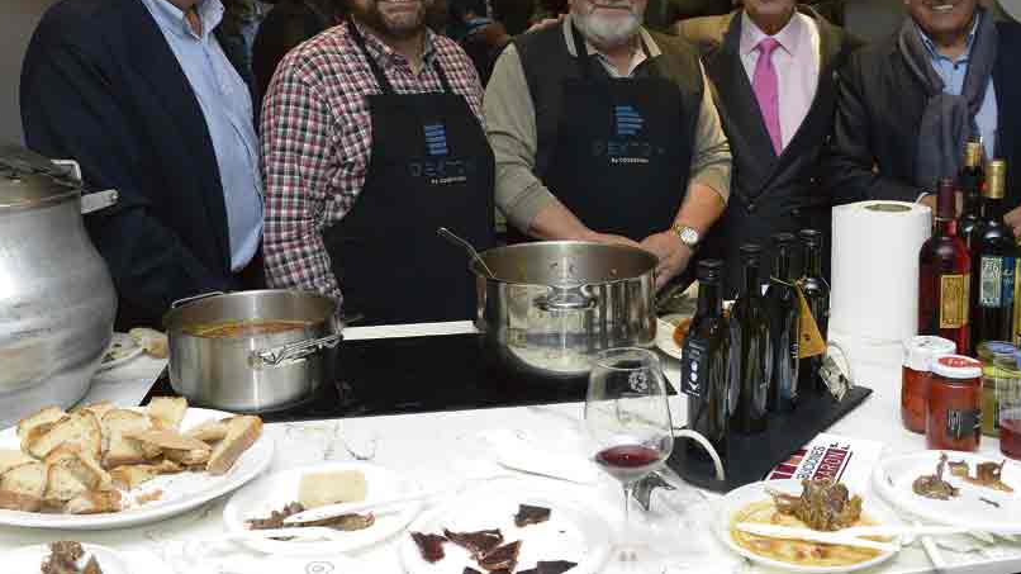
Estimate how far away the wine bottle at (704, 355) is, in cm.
140.5
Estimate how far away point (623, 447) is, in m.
1.195
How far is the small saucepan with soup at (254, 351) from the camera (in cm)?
151.6
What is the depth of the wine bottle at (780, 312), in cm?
152.5
